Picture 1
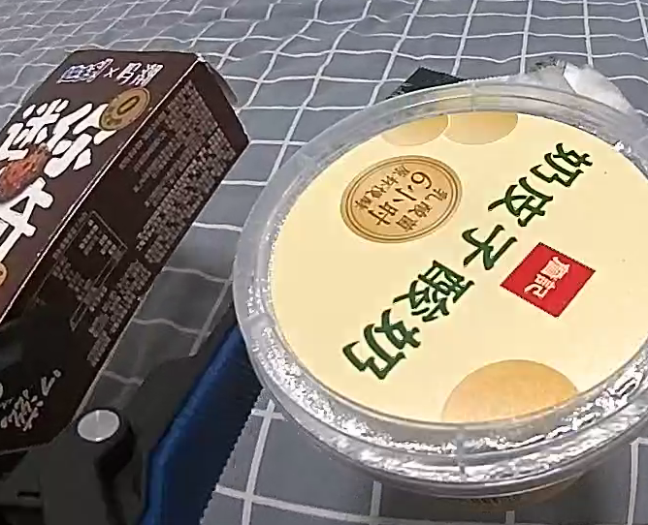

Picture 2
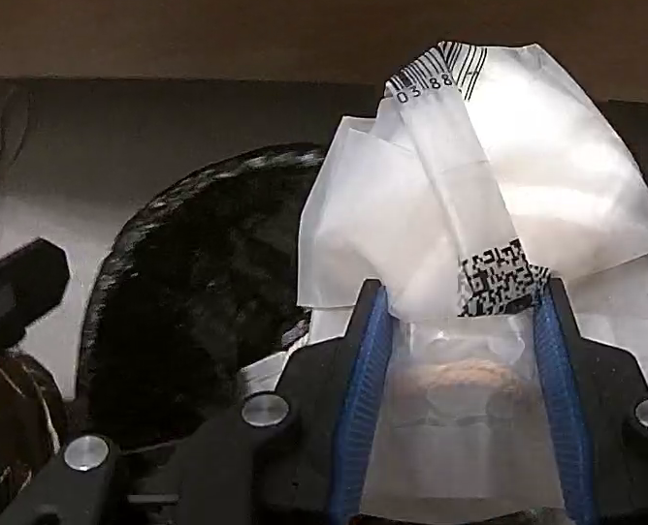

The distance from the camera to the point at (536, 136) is 11 centimetres.
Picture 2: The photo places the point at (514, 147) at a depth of 11 centimetres.
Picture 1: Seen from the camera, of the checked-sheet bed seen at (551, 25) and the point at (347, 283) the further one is the checked-sheet bed seen at (551, 25).
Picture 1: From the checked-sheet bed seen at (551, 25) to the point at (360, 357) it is 43 centimetres.
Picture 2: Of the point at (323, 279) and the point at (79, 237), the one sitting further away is the point at (79, 237).
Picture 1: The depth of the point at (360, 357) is 9 centimetres.
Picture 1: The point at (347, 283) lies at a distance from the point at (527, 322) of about 3 centimetres.
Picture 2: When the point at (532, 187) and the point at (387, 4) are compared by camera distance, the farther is the point at (387, 4).
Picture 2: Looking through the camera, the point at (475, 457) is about 10 centimetres away.
